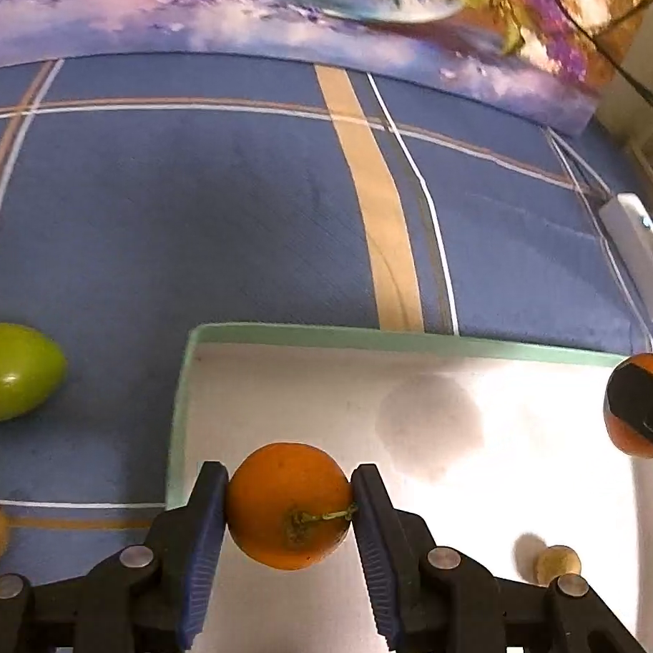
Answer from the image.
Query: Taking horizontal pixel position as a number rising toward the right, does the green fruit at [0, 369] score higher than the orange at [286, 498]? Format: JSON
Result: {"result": "no"}
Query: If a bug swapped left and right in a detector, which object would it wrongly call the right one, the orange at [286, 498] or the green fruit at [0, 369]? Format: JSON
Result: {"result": "the green fruit"}
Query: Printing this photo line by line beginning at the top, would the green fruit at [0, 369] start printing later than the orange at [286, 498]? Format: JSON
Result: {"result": "no"}
